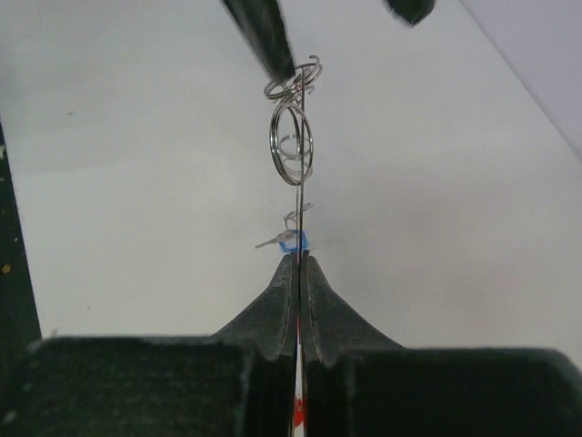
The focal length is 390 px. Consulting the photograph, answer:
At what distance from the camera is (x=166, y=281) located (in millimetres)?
303

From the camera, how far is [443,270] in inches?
15.51

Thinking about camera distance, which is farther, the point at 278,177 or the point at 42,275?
the point at 278,177

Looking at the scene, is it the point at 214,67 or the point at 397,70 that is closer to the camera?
the point at 214,67

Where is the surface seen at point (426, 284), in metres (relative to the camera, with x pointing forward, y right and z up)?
(0.379, 0.133, -0.065)

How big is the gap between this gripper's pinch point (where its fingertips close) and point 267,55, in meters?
0.083

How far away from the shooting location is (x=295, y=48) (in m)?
0.483

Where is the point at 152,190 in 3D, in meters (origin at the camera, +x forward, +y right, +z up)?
(0.334, -0.117, 0.023)

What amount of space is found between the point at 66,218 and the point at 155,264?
0.246ft

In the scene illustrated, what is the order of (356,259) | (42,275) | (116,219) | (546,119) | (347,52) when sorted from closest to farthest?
(42,275)
(116,219)
(356,259)
(347,52)
(546,119)

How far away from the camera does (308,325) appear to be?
0.274 feet

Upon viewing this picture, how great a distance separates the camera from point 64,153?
0.325 meters

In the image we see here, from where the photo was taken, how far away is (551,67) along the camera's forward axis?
58.6 cm

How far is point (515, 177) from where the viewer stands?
0.504 m

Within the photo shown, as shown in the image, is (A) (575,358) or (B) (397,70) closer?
(A) (575,358)

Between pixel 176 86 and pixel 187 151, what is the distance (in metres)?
0.079

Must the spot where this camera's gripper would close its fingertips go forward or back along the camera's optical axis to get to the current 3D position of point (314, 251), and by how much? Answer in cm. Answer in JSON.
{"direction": "forward", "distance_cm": 20.7}

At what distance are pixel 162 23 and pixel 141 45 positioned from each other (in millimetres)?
45

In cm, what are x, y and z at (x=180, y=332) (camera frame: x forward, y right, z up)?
(29.1, -8.1, -8.4)

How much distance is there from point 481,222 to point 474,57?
1.043 feet

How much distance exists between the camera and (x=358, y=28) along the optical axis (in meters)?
0.548

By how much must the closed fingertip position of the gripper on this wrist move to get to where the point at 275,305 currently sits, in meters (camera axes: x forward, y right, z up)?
(-0.053, -0.007, -0.004)

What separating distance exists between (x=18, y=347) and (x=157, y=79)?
0.859 feet

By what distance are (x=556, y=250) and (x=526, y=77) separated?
1.042ft

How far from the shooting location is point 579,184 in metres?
0.543

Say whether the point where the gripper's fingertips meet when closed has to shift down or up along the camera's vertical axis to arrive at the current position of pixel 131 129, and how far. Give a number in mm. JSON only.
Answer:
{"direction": "up", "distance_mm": 96}

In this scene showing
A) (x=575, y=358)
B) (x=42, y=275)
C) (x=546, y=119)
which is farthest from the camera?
(x=546, y=119)
